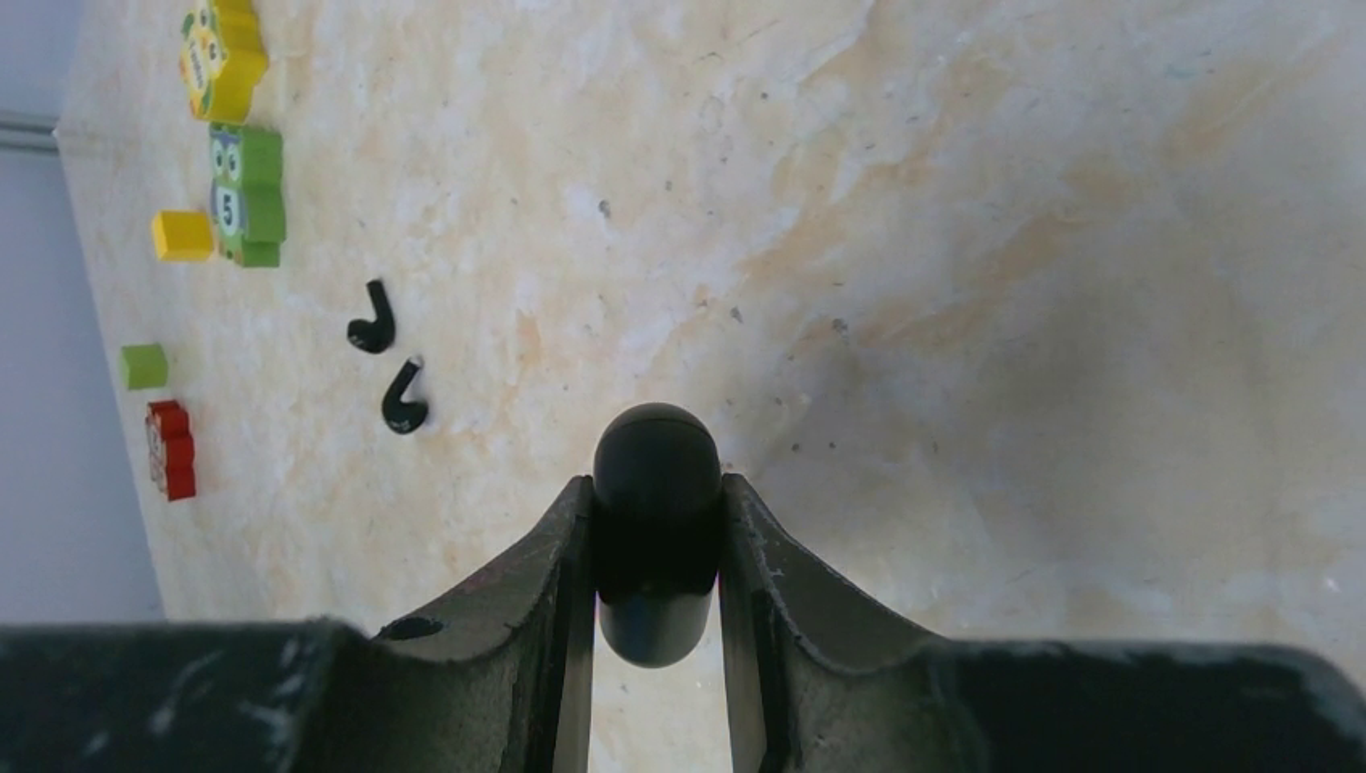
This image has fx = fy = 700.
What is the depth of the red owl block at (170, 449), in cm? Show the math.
Real span: about 7.6 cm
Opposite edges: (165, 402), (177, 499)
Span in pixels = sqrt((177 - 165)^2 + (499 - 402)^2) = 98 px
Depth = focal length * real span / span in pixels = 700 * 7.6 / 98 = 54.3 cm
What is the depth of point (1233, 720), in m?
0.031
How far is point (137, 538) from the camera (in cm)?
71.7
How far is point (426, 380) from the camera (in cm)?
28.7
